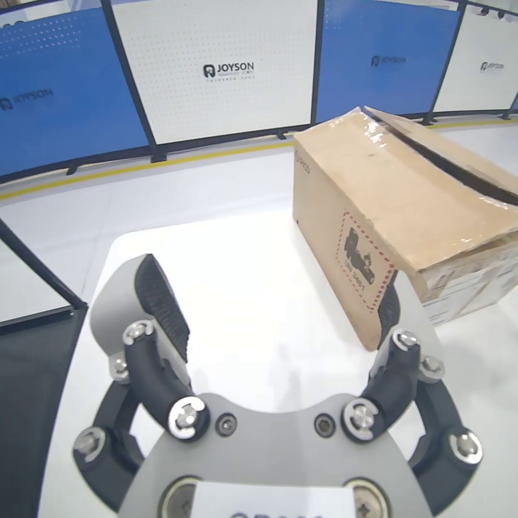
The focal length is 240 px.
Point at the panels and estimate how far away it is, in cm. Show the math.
Location: (211, 97)
Edges: (127, 79), (316, 79)
Size in the image = 316 - 127 = 189 px
Physical size ~ 150.1 cm
Depth = focal length * physical size / size in the image = 240 * 150.1 / 189 = 190.6 cm
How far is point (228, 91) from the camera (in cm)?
188.9
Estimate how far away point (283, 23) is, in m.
1.671
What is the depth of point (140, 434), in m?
0.247
